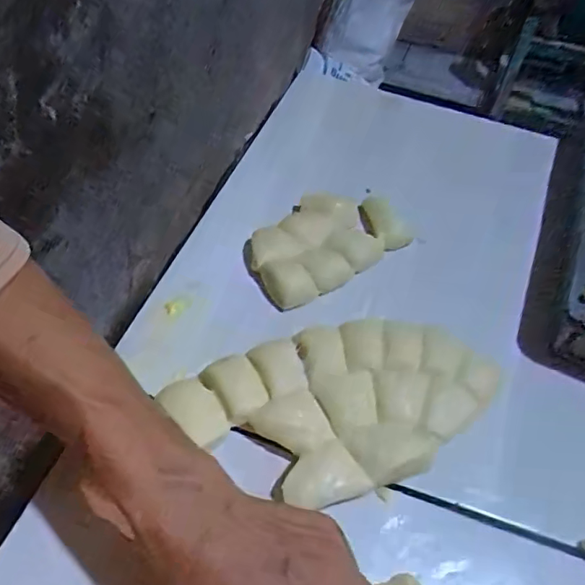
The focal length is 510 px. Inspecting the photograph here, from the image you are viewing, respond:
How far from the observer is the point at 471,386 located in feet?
1.21

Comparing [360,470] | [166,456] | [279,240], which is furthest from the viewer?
[279,240]

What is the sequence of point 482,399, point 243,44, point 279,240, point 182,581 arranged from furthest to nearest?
point 279,240 > point 243,44 > point 482,399 > point 182,581

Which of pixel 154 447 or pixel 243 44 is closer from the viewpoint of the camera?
pixel 154 447

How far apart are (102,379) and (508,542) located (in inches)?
10.63

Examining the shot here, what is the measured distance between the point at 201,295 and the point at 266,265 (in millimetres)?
61

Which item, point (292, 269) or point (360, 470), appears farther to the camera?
point (292, 269)

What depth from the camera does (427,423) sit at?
0.35m

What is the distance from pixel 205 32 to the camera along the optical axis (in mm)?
373

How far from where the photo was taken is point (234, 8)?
12.67 inches

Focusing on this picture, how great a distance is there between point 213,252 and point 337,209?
0.12 meters

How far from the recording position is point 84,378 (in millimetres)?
262

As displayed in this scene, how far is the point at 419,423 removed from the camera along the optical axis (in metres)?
0.35

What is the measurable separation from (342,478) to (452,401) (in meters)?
0.10

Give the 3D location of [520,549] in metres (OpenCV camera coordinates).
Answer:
(0.145, 0.164, 0.325)

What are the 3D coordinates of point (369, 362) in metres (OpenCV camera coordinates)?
(0.056, 0.051, 0.374)

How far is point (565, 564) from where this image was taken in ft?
1.04

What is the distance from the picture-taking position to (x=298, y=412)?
34.4 cm

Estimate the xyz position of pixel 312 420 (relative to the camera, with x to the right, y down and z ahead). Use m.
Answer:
(0.013, 0.086, 0.341)

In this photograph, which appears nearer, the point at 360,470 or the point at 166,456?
the point at 166,456

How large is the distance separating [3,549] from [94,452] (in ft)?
0.34

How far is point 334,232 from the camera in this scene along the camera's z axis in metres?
0.46

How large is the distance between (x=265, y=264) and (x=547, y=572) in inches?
11.38
